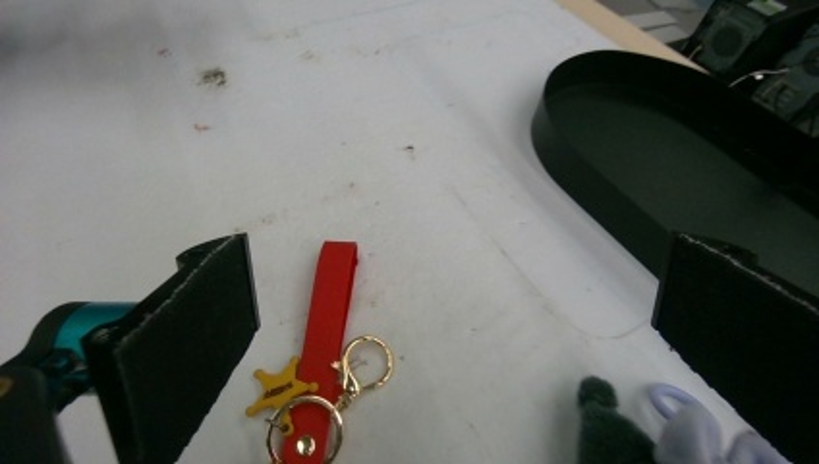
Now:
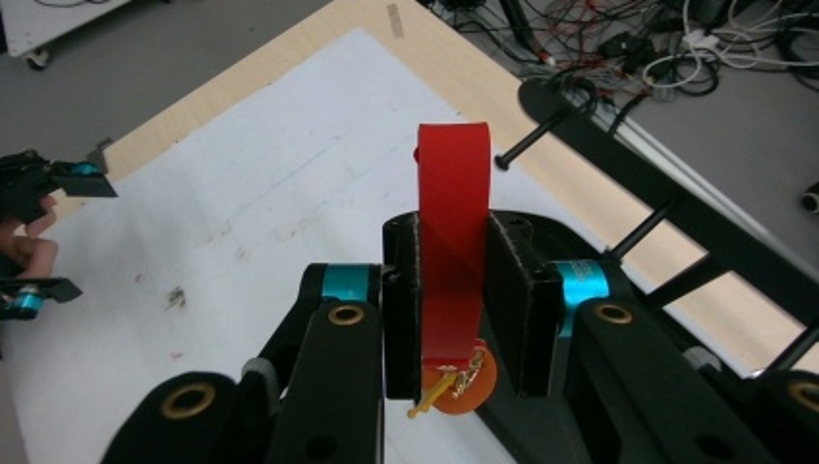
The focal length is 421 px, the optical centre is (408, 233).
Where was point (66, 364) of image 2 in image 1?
[25, 110]
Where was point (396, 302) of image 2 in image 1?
on the gripper
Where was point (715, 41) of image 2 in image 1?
hidden
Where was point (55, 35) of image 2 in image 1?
out of view
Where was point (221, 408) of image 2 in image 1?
on the gripper
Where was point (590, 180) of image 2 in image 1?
hidden
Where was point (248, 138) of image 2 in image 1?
out of view
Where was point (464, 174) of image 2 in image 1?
moved
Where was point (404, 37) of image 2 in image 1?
out of view
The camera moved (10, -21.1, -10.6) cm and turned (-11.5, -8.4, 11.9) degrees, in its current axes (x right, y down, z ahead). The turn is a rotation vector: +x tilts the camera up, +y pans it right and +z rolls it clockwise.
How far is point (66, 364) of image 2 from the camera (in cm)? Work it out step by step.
Match in image 1: (25, 110)
Lens distortion: small
Without the rotation = (25, 110) rotated by (11.5, 8.4, -11.9) degrees = (84, 107)
Disparity in y = 107 − 364 = -257 px
Pixels from centre = 107 − 233 = -126 px
Depth = (focal length × move down − pixels from centre × move ahead) ÷ disparity = (421 × (-21.1) − (-126) × (-10.6)) ÷ (-257) = (-8883.1 − 1335.6) ÷ (-257) = -10218.7 ÷ (-257) = 39.8 cm
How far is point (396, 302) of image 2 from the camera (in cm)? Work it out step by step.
Match in image 1: it moves with the camera, so can't triangulate
Depth ≈ 7.8 cm
